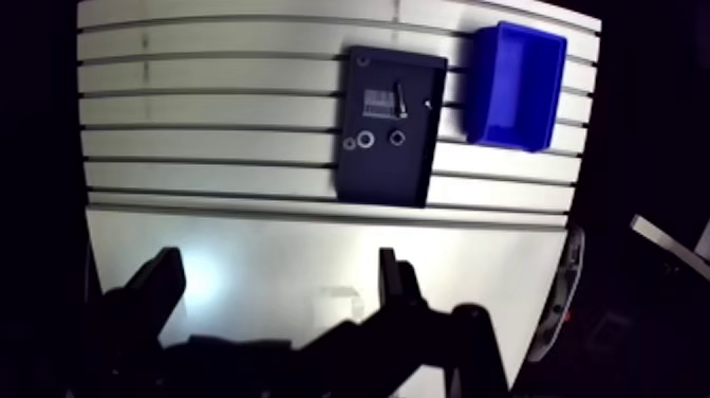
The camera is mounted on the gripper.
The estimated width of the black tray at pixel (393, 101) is 12.4 cm.
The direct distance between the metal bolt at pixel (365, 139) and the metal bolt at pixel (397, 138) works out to 4.5 cm.
